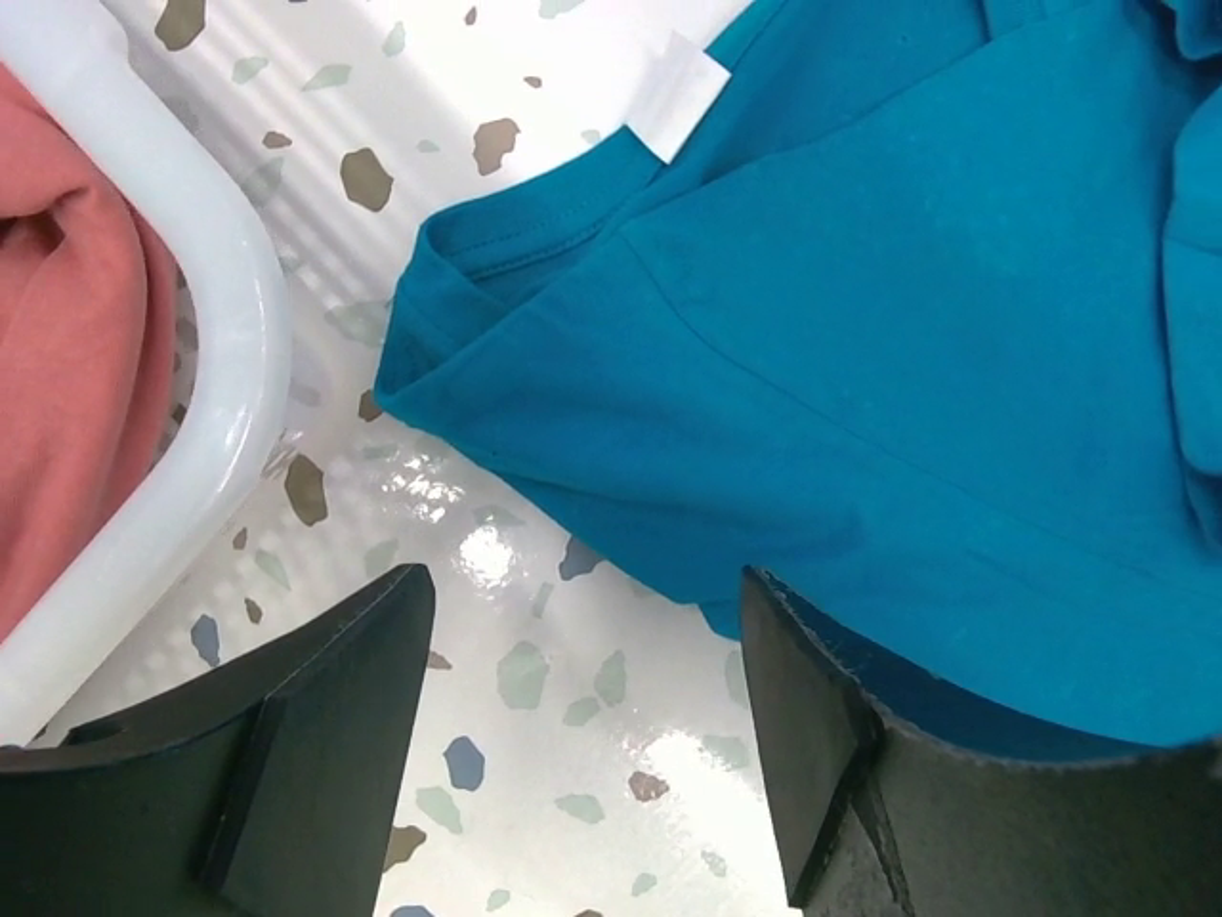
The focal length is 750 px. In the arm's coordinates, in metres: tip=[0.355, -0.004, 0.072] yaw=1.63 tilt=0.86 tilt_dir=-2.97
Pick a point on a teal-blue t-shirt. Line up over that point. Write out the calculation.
Teal-blue t-shirt: at (881, 352)
Where the gripper would land: (613, 558)
Offset right in the picture ≈ 0.069 m
Offset up in the picture ≈ 0.055 m
Picture right, in the arm's axes = (cos(yaw), sin(yaw)) = (cos(1.63), sin(1.63)) = (-0.059, 0.998)
Picture up, in the arm's axes = (-sin(yaw), cos(yaw)) = (-0.998, -0.059)
Move = offset right × picture right + offset up × picture up = 0.069 × (-0.059, 0.998) + 0.055 × (-0.998, -0.059) = (-0.059, 0.066) m
Goal = tip + move = (0.355, -0.004) + (-0.059, 0.066) = (0.296, 0.062) m
Length of the move = √((-0.059)² + 0.066²) = 0.089 m
Lined up before moving (within 0.02 m)? 0.089 ≥ 0.02, so no
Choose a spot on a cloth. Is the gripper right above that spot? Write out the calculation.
Cloth: at (86, 272)
Where the gripper would land: (613, 558)
Offset right in the picture ≈ -0.127 m
Offset up in the picture ≈ 0.072 m
Picture right, in the arm's axes = (cos(yaw), sin(yaw)) = (cos(1.63), sin(1.63)) = (-0.059, 0.998)
Picture up, in the arm's axes = (-sin(yaw), cos(yaw)) = (-0.998, -0.059)
Move = offset right × picture right + offset up × picture up = -0.127 × (-0.059, 0.998) + 0.072 × (-0.998, -0.059) = (-0.064, -0.131) m
Goal = tip + move = (0.355, -0.004) + (-0.064, -0.131) = (0.291, -0.135) m
Length of the move = √((-0.064)² + (-0.131)²) = 0.146 m
Lined up (within 0.02 m)? 0.146 ≥ 0.02, so no
